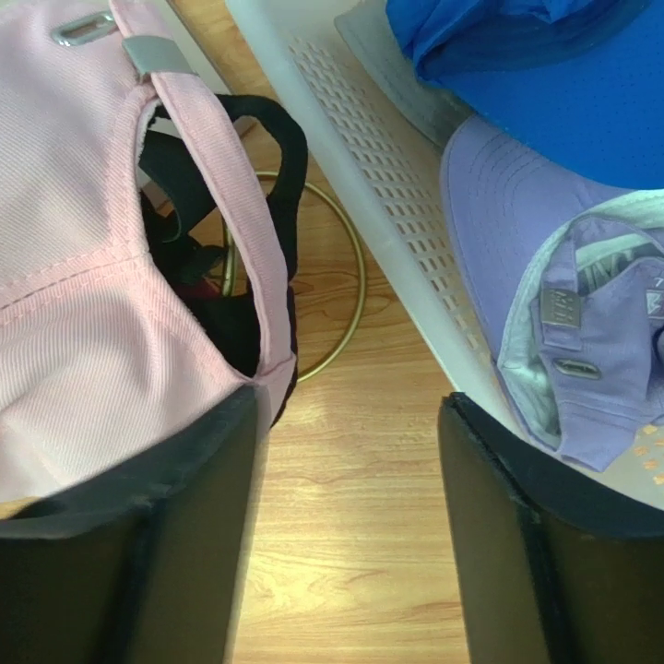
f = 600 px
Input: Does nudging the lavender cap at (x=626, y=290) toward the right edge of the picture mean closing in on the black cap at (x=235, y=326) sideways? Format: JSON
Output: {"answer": "no"}
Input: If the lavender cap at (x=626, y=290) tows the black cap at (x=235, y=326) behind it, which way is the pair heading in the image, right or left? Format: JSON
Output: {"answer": "right"}
